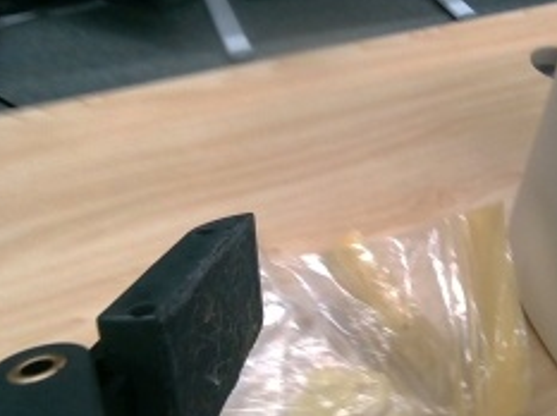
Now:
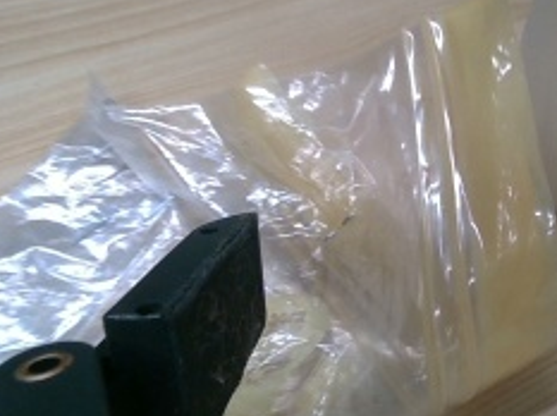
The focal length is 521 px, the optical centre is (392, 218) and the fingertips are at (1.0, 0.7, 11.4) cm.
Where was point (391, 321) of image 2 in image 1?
[431, 391]
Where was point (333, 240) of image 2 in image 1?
[396, 339]
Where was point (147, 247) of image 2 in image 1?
[274, 339]
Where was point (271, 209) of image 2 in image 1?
[358, 317]
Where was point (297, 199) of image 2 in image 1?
[374, 312]
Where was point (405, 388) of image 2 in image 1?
out of view
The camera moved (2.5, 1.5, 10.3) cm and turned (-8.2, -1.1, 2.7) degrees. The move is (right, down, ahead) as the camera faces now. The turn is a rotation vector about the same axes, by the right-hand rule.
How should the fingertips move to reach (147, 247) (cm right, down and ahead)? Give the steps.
In image 1: (274, 339)
Lens distortion: small
Without the rotation = (274, 339) rotated by (8.2, 1.1, -2.7) degrees = (291, 267)
Parallax in x = 291 - 147 = 144 px
Pixels from centre = 291 - 392 = -101 px
Depth = (focal length * move right - pixels from centre * move ahead) / parallax = (521 * 2.5 - (-101) * 10.3) / 144 = (1302.5 - (-1040.3)) / 144 = 2342.8 / 144 = 16.3 cm
Right of the camera = (x - centre x) * depth / focal length = (147 - 392) * 16.3 / 521 = -7.7 cm
Down from the camera = (y - centre y) * depth / focal length = (247 - 218) * 16.3 / 521 = 0.9 cm
From the fingertips = (right, down, depth) - fingertips = (-7.7, 0.9, 16.3) - (1.0, 0.7, 11.4) = (-8.7, 0.2, 4.9) cm
Would the fingertips close on that exact spot? no
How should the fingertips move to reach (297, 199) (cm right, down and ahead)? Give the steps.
In image 1: (374, 312)
Lens distortion: small
Without the rotation = (374, 312) rotated by (8.2, 1.1, -2.7) degrees = (387, 237)
Parallax in x = 387 - 297 = 90 px
Pixels from centre = 387 - 392 = -5 px
Depth = (focal length * move right - pixels from centre * move ahead) / parallax = (521 * 2.5 - (-5) * 10.3) / 90 = (1302.5 - (-51.5)) / 90 = 1354 / 90 = 15.0 cm
Right of the camera = (x - centre x) * depth / focal length = (297 - 392) * 15.0 / 521 = -2.7 cm
Down from the camera = (y - centre y) * depth / focal length = (199 - 218) * 15.0 / 521 = -0.5 cm
From the fingertips = (right, down, depth) - fingertips = (-2.7, -0.5, 15.0) - (1.0, 0.7, 11.4) = (-3.7, -1.2, 3.6) cm
Would the fingertips close on that exact spot? no
